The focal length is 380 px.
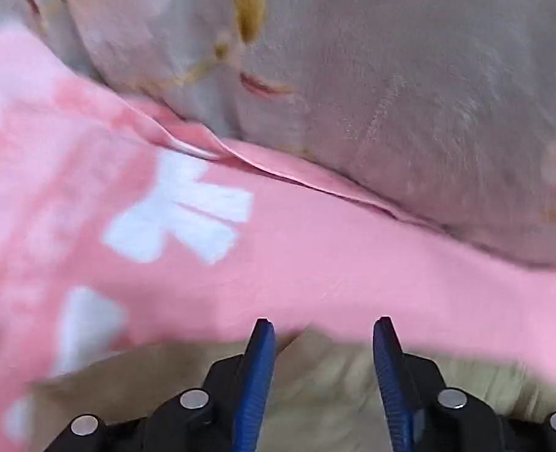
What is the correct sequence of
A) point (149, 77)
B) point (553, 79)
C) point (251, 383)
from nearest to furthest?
point (251, 383), point (553, 79), point (149, 77)

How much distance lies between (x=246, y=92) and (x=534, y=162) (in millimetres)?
215

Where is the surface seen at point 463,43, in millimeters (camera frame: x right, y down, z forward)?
(98, -101, 169)

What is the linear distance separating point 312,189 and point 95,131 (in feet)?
0.634

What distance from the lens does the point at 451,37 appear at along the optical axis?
0.556ft

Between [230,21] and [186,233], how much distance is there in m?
0.149

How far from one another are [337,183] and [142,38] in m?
0.206

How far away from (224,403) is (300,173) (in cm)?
26.6

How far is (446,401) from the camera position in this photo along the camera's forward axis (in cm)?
6.8

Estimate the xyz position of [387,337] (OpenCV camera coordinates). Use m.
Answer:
(0.031, 0.032, 0.100)

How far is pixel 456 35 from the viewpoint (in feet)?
0.549

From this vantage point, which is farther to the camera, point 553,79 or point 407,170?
point 407,170

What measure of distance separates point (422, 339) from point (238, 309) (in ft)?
0.456

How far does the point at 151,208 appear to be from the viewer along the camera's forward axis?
26.9cm

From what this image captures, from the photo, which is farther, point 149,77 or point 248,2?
point 149,77

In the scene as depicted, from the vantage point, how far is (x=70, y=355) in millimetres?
197

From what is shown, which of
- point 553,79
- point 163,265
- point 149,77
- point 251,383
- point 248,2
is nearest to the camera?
point 251,383

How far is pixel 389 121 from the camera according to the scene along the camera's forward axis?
24.0 cm

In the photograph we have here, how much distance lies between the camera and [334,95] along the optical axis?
242 millimetres

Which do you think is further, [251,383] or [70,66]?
[70,66]

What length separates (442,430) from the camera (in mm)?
65

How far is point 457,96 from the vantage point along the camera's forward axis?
198 mm

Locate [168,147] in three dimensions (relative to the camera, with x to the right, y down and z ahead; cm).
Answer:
(-9.4, -6.7, 30.8)
